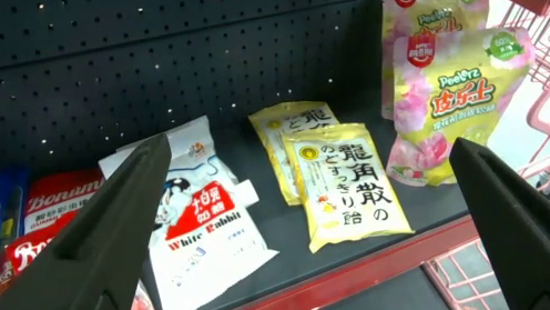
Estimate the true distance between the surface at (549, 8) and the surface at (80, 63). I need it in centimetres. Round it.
Roughly 60 cm.
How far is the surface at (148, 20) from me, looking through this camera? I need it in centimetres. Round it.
About 46 cm.
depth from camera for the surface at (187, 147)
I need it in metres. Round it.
It's about 0.50 m away.
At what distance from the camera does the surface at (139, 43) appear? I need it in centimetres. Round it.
Close to 47 cm.
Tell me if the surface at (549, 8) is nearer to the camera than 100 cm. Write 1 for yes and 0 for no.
1
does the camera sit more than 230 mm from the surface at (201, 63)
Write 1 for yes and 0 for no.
1
